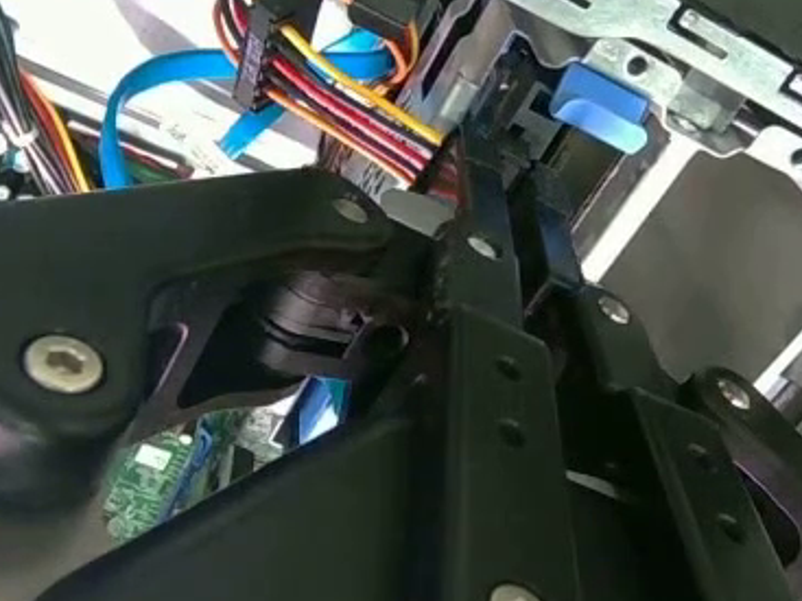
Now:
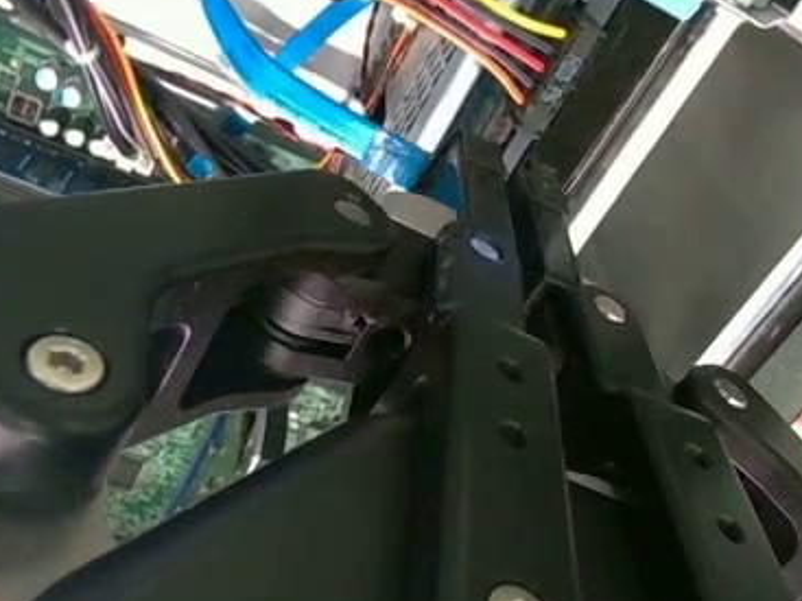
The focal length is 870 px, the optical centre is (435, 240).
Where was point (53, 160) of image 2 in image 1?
hidden
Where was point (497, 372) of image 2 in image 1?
on the gripper
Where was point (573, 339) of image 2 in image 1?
on the gripper
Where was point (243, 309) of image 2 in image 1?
on the gripper
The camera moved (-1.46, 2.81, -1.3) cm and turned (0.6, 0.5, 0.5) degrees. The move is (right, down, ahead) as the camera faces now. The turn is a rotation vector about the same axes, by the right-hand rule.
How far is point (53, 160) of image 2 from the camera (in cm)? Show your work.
Same point in image 1: hidden, so can't triangulate
Estimated depth: about 31.2 cm
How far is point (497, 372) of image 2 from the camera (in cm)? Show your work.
Same point in image 1: it moves with the camera, so can't triangulate
Estimated depth: about 9.3 cm
